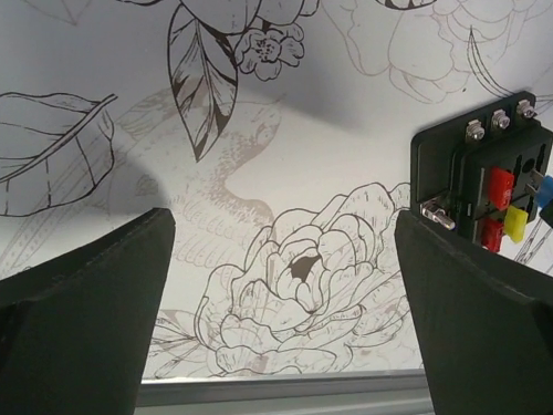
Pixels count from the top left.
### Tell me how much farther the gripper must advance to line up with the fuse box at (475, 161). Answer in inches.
1.8 in or so.

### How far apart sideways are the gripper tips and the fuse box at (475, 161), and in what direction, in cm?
9.2 cm to the right or so.

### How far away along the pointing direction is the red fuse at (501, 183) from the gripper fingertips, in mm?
Looks like 36 mm.

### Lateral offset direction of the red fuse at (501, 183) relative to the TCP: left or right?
I'd say right.

